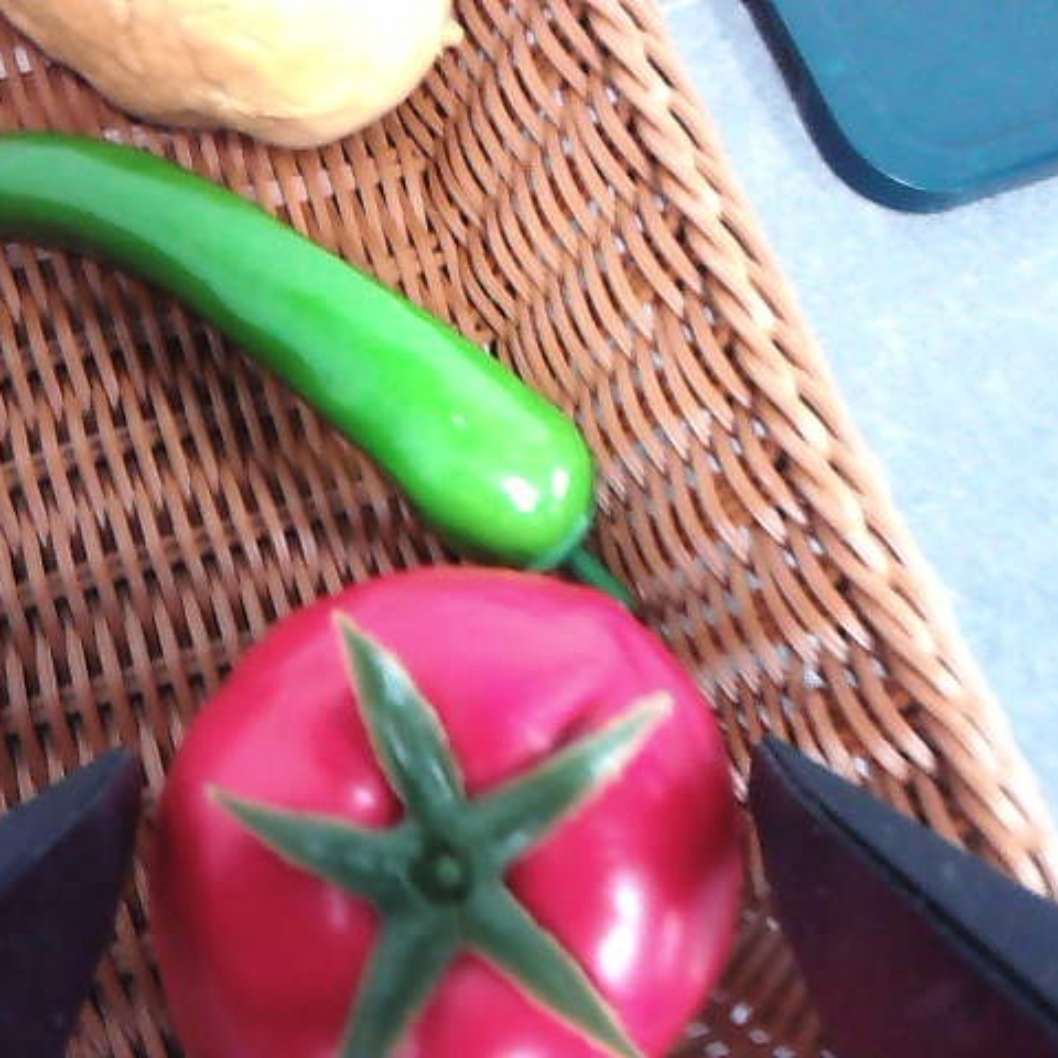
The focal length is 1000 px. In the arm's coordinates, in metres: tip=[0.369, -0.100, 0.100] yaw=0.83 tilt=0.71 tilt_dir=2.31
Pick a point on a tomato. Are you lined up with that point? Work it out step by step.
Tomato: pixel (446, 825)
Spot straight below the gripper: (456, 770)
Gap right in the picture ≈ -0.002 m
Gap up in the picture ≈ -0.007 m
Picture right, in the arm's axes = (cos(yaw), sin(yaw)) = (cos(0.83), sin(0.83)) = (0.675, 0.738)
Picture up, in the arm's axes = (-sin(yaw), cos(yaw)) = (-0.738, 0.675)
Move = gap right × picture right + gap up × picture up = -0.002 × (0.675, 0.738) + (-0.007) × (-0.738, 0.675) = (0.004, -0.006) m
Target = tip + move = (0.369, -0.100) + (0.004, -0.006) = (0.373, -0.106) m
Length of the move = √(0.004² + (-0.006)²) = 0.007 m
Lined up (within 0.02 m)? 0.007 < 0.02, so yes
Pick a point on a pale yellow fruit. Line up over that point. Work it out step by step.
Pale yellow fruit: pixel (232, 56)
Spot straight below the gripper: (456, 770)
Gap right in the picture ≈ -0.037 m
Gap up in the picture ≈ 0.122 m
Picture right, in the arm's axes = (cos(yaw), sin(yaw)) = (cos(0.83), sin(0.83)) = (0.675, 0.738)
Picture up, in the arm's axes = (-sin(yaw), cos(yaw)) = (-0.738, 0.675)
Move = gap right × picture right + gap up × picture up = -0.037 × (0.675, 0.738) + 0.122 × (-0.738, 0.675) = (-0.115, 0.055) m
Target = tip + move = (0.369, -0.100) + (-0.115, 0.055) = (0.254, -0.045) m
Length of the move = √((-0.115)² + 0.055²) = 0.127 m
Lined up before the move (within 0.02 m)? 0.127 ≥ 0.02, so no
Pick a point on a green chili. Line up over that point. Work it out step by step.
Green chili: pixel (232, 307)
Spot straight below the gripper: (456, 770)
Gap right in the picture ≈ -0.037 m
Gap up in the picture ≈ 0.083 m
Picture right, in the arm's axes = (cos(yaw), sin(yaw)) = (cos(0.83), sin(0.83)) = (0.675, 0.738)
Picture up, in the arm's axes = (-sin(yaw), cos(yaw)) = (-0.738, 0.675)
Move = gap right × picture right + gap up × picture up = -0.037 × (0.675, 0.738) + 0.083 × (-0.738, 0.675) = (-0.086, 0.029) m
Target = tip + move = (0.369, -0.100) + (-0.086, 0.029) = (0.283, -0.071) m
Length of the move = √((-0.086)² + 0.029²) = 0.091 m
Lined up before the move (within 0.02 m)? 0.091 ≥ 0.02, so no
